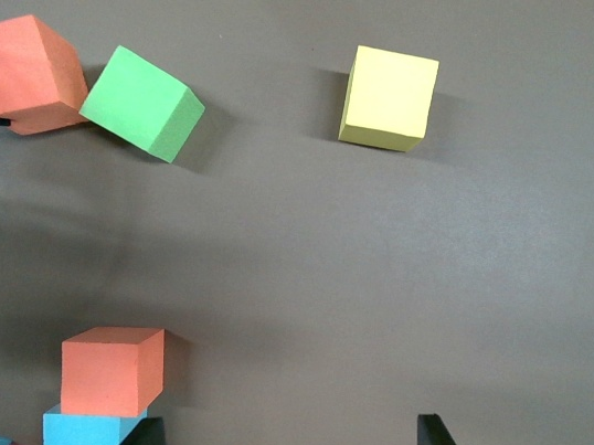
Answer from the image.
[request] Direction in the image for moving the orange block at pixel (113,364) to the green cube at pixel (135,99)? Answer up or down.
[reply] up
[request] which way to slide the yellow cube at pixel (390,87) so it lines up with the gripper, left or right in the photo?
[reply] left
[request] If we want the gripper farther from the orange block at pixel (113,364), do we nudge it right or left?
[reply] right
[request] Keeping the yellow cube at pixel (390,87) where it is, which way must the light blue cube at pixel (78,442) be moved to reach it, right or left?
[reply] right
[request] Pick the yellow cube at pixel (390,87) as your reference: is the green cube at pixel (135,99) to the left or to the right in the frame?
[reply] left
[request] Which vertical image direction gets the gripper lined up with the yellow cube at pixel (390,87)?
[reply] up
